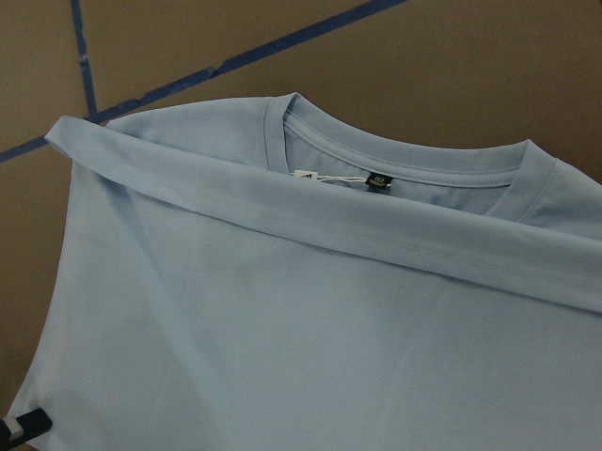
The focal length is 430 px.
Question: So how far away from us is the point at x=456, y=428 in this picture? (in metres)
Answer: 0.272 metres.

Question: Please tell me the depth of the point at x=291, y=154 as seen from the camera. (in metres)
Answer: 0.316 metres.

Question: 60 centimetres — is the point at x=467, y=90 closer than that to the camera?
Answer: Yes.

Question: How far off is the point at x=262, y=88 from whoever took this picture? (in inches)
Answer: 12.9 inches.

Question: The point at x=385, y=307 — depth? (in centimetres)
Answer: 28.9 centimetres.

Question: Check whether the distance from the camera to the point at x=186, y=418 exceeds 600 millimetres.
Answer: No.

